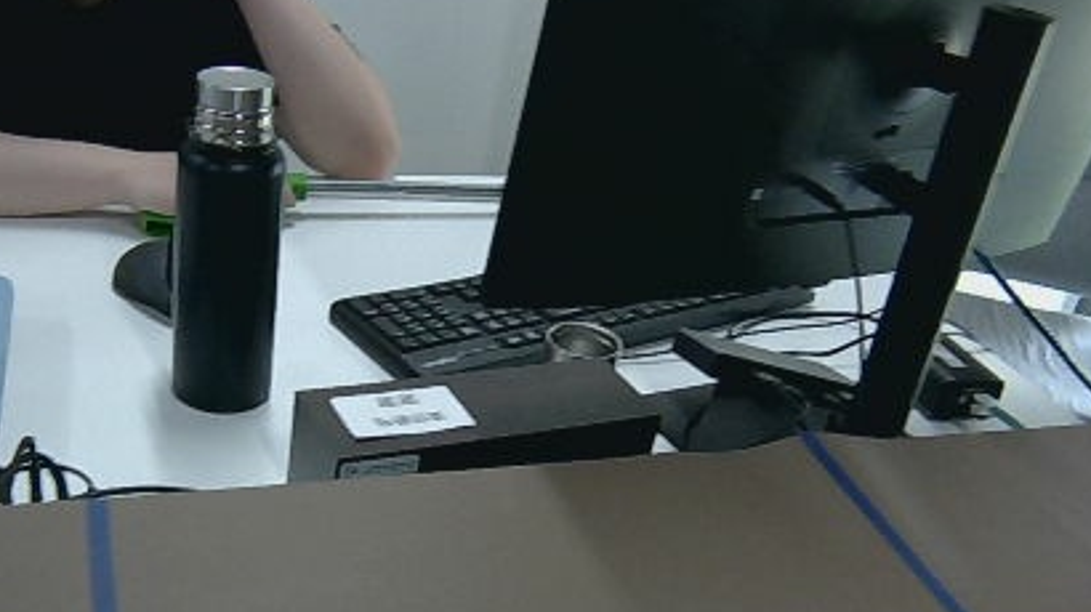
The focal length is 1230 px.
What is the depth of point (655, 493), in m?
0.654
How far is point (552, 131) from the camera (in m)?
0.683
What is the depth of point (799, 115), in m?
0.751
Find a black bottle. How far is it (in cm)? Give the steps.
Pixel: (227, 158)
Edge pixels: (216, 411), (238, 69)
Size in pixels = √((238 - 216)² + (411 - 69)²) = 343 px
Actual size ≈ 23.2 cm
Distance = focal length · actual size / size in pixels = 1230 · 23.2 / 343 = 83.2 cm
